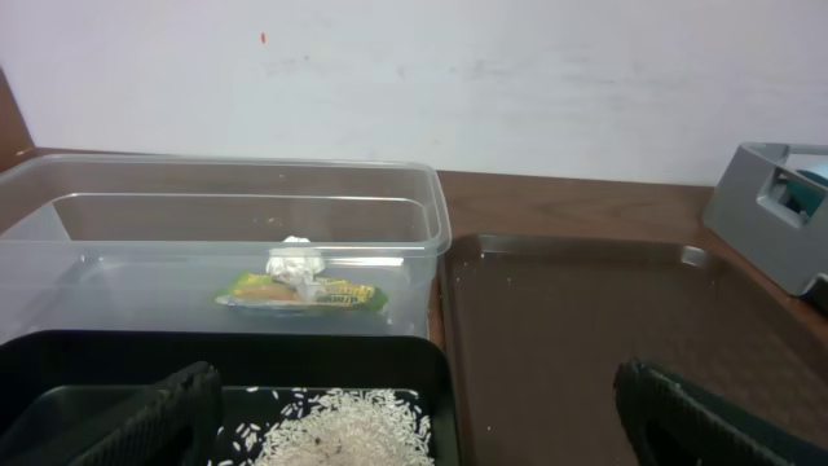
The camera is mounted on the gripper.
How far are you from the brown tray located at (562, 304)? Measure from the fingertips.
Close to 30.5 centimetres.

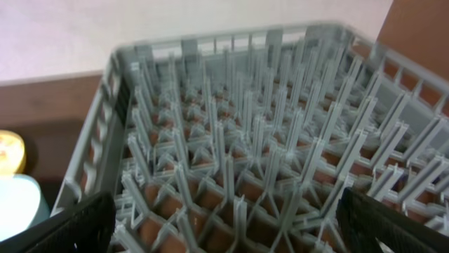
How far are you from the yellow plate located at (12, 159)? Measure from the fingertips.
Close to 41.8 centimetres.

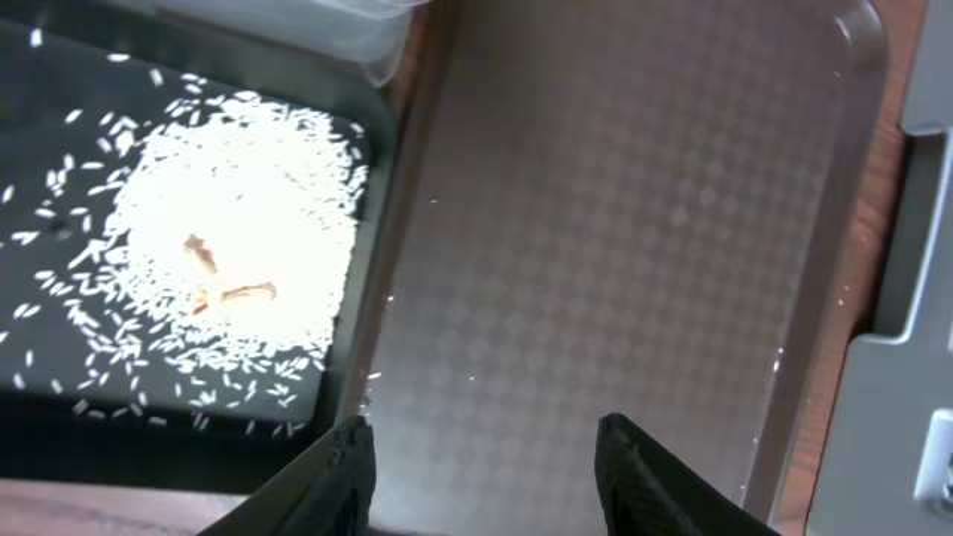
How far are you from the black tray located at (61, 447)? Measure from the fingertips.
Close to 21.5 centimetres.

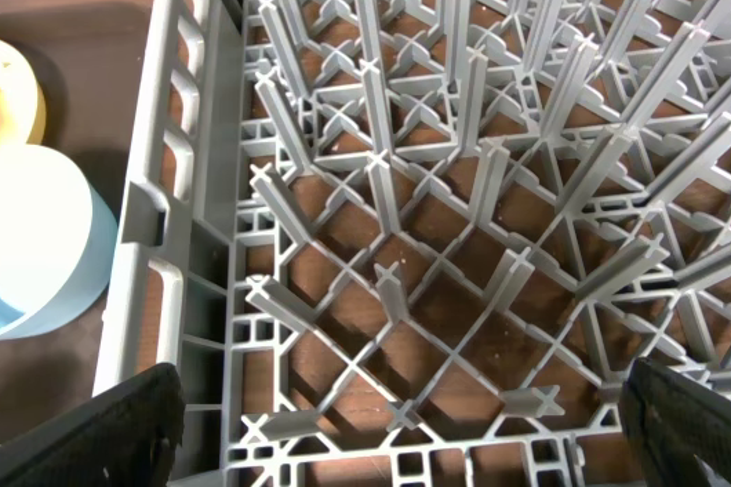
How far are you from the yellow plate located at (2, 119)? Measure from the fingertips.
Close to 39.4 centimetres.

